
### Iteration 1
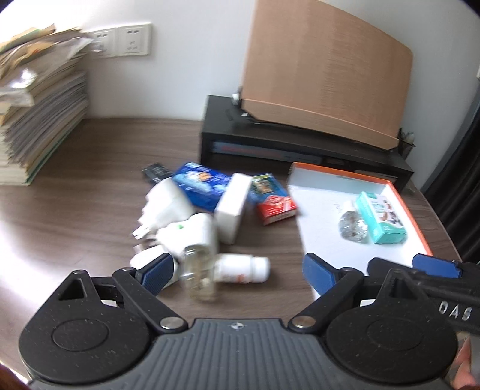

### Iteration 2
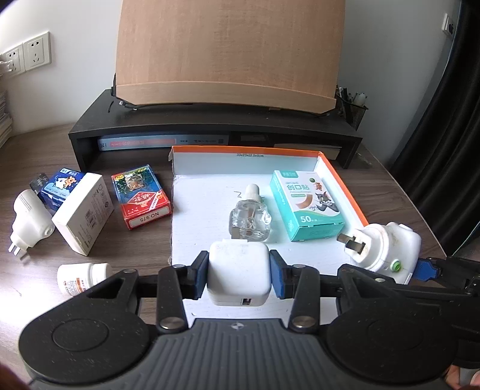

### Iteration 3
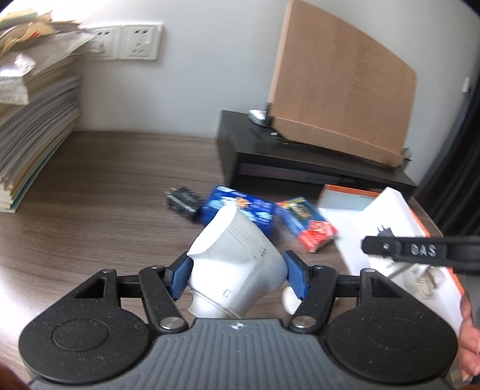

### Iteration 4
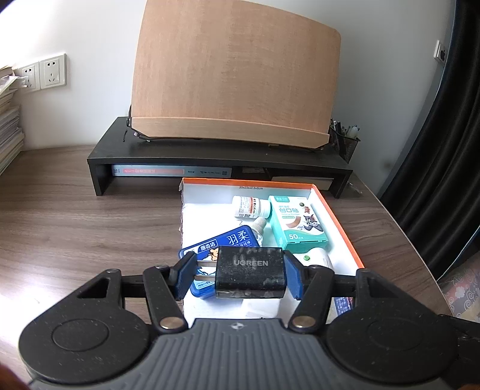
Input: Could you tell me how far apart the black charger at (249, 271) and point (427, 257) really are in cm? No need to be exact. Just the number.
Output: 86
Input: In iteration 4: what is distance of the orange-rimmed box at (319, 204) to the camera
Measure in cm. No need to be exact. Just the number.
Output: 36
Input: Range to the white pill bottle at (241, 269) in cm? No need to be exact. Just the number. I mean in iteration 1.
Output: 24
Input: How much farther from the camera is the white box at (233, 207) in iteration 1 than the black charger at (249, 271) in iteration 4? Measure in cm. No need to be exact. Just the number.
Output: 13
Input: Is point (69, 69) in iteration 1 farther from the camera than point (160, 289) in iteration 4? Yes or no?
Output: Yes
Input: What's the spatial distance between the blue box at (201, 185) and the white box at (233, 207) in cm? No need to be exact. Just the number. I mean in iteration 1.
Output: 8
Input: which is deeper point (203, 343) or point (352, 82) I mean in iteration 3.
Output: point (352, 82)
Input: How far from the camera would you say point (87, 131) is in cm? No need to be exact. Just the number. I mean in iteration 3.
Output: 41
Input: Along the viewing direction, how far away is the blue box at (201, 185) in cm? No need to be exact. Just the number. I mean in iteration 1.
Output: 31
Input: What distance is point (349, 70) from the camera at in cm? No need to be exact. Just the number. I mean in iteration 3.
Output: 34
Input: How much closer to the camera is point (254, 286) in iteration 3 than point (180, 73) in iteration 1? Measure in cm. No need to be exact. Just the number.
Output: 33
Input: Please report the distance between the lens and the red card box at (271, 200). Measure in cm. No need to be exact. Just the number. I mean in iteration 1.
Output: 34
